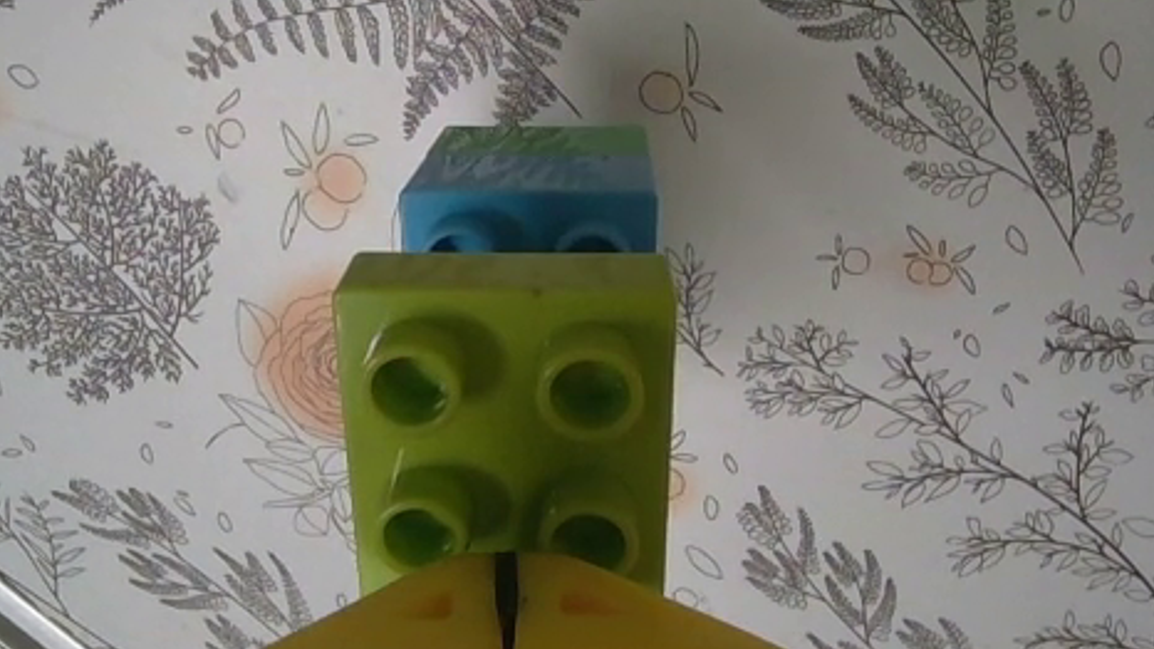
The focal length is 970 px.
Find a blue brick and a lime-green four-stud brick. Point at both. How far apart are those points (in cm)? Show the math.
Blue brick: pixel (528, 194), depth: about 11.7 cm
Lime-green four-stud brick: pixel (511, 419), depth: about 9.6 cm
Difference in the image plane: about 2.3 cm
Depth difference = 11.7 - 9.6 = 2.1 cm
Straight-line distance = sqrt(difference in the image plane^2 + depth difference^2) = sqrt(2.3^2 + 2.1^2) = 3.1 cm
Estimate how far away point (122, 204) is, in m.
0.21
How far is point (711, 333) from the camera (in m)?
0.20
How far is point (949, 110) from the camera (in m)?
0.18
